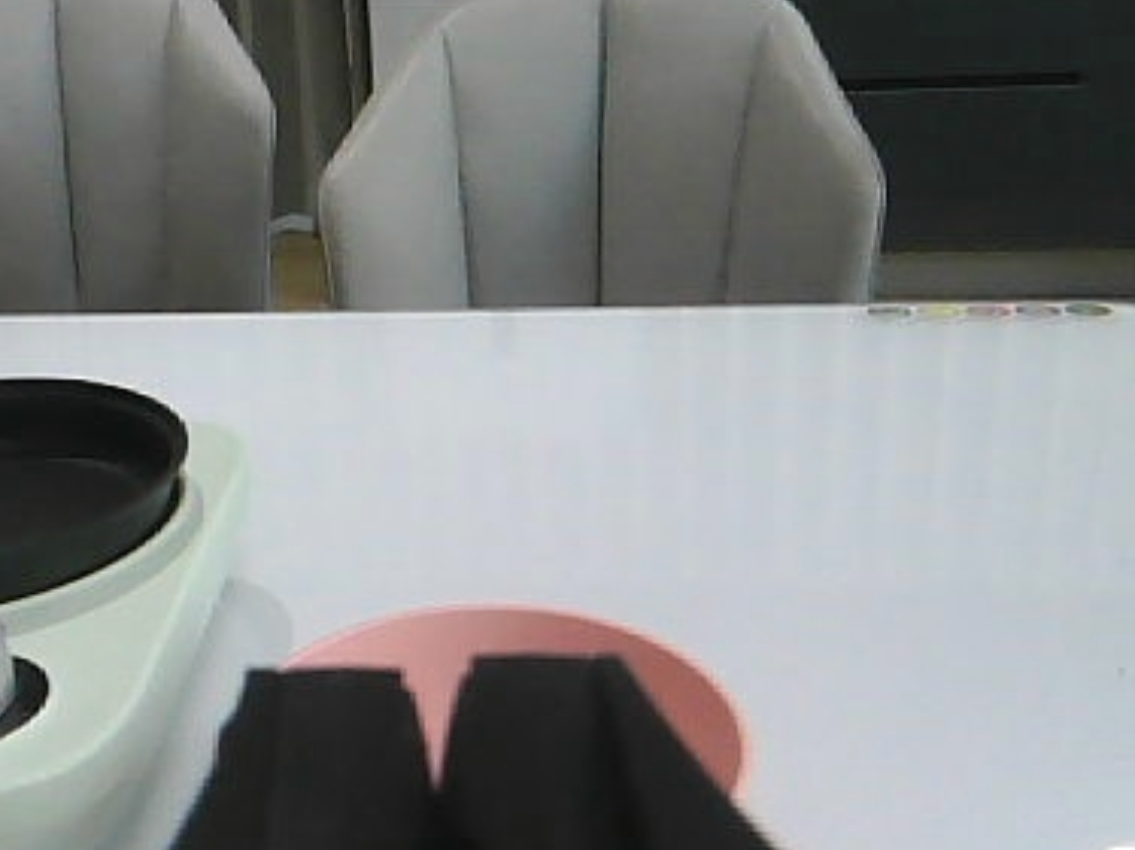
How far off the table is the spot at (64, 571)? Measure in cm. Its height is 6.6 centimetres.
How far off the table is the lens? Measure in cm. It's 27.1 centimetres up.
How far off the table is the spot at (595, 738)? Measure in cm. It's 21.2 centimetres up.
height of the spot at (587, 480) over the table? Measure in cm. Its height is 0.0 centimetres.
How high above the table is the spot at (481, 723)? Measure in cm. It's 21.2 centimetres up.
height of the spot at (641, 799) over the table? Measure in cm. Its height is 21.5 centimetres.
